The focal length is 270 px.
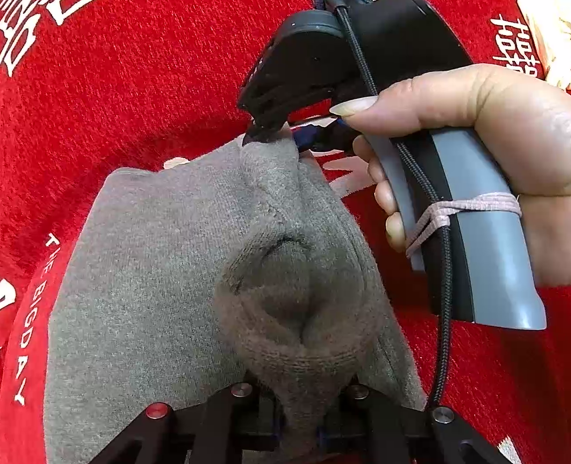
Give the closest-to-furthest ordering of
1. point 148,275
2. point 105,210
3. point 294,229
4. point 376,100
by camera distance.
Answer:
point 376,100, point 294,229, point 148,275, point 105,210

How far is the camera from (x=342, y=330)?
8.2 centimetres

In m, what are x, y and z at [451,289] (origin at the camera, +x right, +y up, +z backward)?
(0.051, -0.016, -0.072)

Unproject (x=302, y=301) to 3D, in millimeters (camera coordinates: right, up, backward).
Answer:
(6, -24, -94)

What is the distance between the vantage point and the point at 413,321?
127mm

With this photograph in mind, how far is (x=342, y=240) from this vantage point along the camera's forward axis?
0.111m

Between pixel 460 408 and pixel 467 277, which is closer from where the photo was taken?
pixel 467 277

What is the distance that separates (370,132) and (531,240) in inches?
2.70

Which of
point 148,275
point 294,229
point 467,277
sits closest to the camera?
point 467,277

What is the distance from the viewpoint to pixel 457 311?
0.070 m

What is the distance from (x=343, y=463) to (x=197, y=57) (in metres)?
0.360

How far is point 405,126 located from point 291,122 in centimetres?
28.7

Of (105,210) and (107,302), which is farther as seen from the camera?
(105,210)

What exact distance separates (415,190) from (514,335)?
0.341 feet

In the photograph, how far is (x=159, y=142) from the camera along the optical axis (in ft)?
0.974

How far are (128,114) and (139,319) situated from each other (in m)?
0.252

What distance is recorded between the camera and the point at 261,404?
2.81 inches

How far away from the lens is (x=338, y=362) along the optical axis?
7.3cm

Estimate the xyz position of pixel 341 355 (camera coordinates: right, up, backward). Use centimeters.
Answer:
(1.6, -3.6, -7.4)

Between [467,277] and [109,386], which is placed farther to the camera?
[109,386]

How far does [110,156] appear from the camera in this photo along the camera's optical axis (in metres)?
0.280

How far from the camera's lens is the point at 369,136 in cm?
12.0

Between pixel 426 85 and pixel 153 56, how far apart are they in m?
0.296
